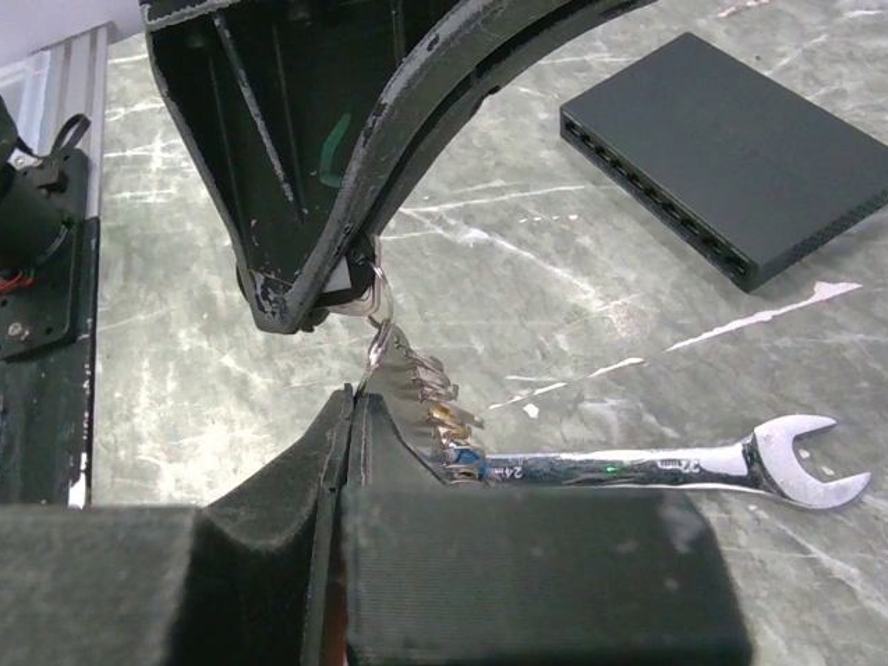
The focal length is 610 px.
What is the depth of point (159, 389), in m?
0.378
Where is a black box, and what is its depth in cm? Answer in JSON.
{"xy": [752, 170], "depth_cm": 32.2}
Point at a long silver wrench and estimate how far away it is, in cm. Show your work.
Position in the image: (752, 466)
Endpoints: (487, 462), (799, 462)
Span in the image = 799 − 487 = 312 px
True span ≈ 13.6 cm
Depth = focal length × true span ÷ span in the image = 610 × 13.6 ÷ 312 = 26.6 cm
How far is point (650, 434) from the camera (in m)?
0.291
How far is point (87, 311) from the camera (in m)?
0.425
